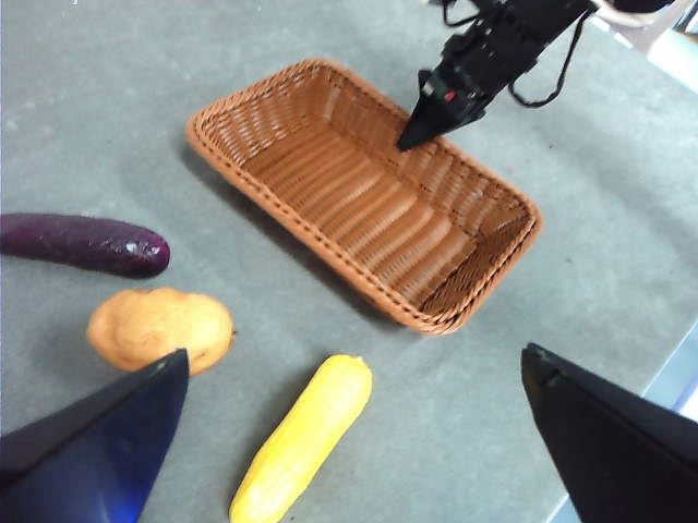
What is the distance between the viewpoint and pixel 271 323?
16.22 inches

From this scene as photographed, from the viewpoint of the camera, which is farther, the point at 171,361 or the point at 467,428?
the point at 467,428

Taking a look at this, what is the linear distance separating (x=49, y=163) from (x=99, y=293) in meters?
0.155

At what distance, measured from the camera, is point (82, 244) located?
14.93 inches

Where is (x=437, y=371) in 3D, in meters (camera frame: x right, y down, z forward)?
(0.068, 0.092, 0.417)

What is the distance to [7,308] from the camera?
0.374 meters

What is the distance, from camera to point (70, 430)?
87mm

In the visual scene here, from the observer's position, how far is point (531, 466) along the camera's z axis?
0.385 m

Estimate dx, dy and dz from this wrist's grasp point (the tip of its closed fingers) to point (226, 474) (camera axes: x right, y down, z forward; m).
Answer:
(-0.089, 0.117, 0.204)

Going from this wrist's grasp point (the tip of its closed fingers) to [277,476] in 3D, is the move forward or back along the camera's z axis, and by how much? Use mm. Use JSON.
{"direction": "forward", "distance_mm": 173}

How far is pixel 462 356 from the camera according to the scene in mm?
430

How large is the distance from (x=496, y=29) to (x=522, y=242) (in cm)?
18.2

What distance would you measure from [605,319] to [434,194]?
0.687 ft

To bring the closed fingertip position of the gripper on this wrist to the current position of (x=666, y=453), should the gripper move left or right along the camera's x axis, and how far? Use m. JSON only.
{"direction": "right", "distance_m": 0.051}

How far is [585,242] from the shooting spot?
21.60 inches

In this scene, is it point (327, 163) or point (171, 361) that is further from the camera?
point (327, 163)

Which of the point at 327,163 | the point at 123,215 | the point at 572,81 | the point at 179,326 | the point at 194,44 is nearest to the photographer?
the point at 179,326

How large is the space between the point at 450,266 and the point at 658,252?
264mm

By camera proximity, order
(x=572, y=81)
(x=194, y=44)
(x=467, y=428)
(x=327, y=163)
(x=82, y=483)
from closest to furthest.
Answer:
1. (x=82, y=483)
2. (x=467, y=428)
3. (x=327, y=163)
4. (x=194, y=44)
5. (x=572, y=81)

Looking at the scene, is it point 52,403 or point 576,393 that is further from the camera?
point 52,403

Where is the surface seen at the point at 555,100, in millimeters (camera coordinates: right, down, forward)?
(284, -232, 712)

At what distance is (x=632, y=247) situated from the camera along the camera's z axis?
1.836 feet

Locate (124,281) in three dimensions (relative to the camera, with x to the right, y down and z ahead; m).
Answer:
(-0.190, 0.016, 0.408)

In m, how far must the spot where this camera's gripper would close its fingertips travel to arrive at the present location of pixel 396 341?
0.297

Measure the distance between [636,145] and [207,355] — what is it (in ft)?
2.086

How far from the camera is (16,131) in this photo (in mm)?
475

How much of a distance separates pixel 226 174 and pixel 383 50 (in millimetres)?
380
